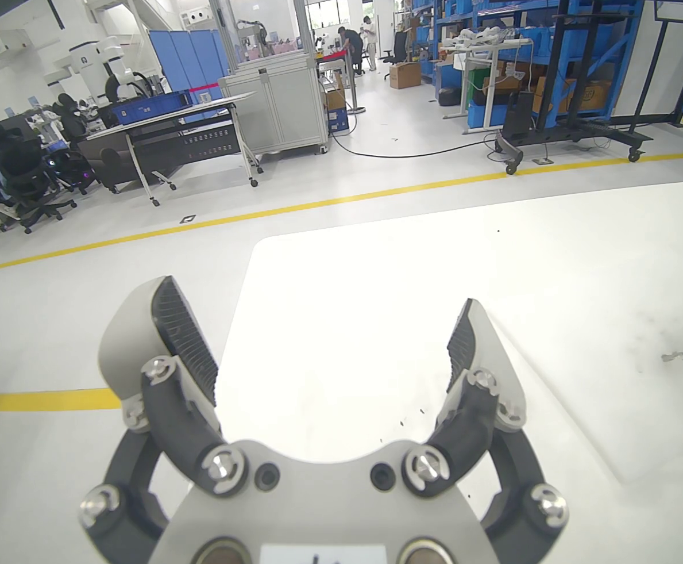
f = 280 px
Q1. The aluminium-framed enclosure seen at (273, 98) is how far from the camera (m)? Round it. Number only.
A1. 2.7

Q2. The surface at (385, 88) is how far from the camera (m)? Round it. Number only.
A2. 5.3

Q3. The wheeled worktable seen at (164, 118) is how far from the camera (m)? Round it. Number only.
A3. 2.2

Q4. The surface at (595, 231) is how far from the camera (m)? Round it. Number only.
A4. 0.4

